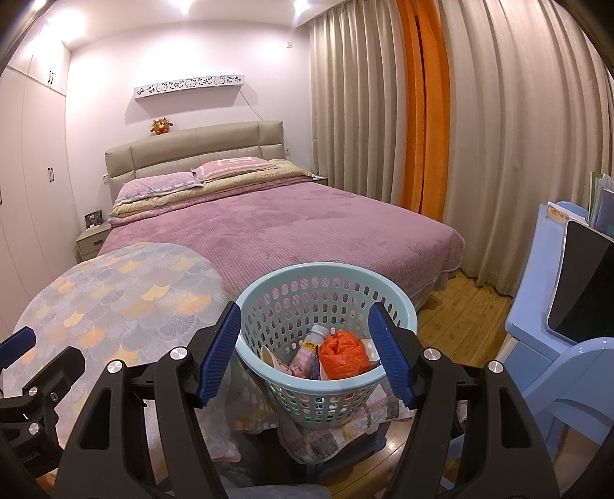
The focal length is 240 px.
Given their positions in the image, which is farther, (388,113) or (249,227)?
(388,113)

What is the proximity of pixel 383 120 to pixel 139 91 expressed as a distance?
93.63 inches

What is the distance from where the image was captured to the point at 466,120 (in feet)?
3.822

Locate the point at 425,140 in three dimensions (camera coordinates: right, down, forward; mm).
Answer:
(908, -847, 1530)

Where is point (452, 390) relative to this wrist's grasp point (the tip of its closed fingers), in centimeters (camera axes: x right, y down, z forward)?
(4.7, 1.0, -7.2)

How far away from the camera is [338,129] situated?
2.261m

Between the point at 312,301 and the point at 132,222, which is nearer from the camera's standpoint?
the point at 312,301

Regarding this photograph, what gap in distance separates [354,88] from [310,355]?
92.10 inches

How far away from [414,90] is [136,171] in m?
2.516

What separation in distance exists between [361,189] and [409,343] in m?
2.329

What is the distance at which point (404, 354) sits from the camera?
82 mm

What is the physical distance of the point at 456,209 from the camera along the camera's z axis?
1.472 m

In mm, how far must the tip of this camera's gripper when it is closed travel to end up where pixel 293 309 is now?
343

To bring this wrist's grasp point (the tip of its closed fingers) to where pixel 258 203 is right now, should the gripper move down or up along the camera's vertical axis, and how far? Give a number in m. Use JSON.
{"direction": "up", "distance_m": 0.341}

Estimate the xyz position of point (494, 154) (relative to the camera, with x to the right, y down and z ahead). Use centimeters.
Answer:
(121.7, -62.3, 108.7)

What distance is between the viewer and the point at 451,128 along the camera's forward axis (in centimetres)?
134.1

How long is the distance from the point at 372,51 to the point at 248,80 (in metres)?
1.368

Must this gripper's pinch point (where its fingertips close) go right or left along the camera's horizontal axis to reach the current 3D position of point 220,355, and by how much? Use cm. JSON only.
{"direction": "left", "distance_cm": 3.9}

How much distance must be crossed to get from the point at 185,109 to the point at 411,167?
7.377 feet

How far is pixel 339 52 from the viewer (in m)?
1.828

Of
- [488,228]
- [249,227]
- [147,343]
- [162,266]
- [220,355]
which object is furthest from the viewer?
[488,228]

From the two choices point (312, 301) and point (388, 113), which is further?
point (388, 113)

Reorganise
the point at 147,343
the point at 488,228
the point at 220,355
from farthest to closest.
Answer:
1. the point at 488,228
2. the point at 147,343
3. the point at 220,355

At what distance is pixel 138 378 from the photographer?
2.57 inches

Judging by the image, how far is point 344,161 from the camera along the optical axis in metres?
2.310

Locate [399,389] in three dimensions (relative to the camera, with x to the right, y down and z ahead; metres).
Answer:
(0.036, 0.055, 0.076)

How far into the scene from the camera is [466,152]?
1267mm
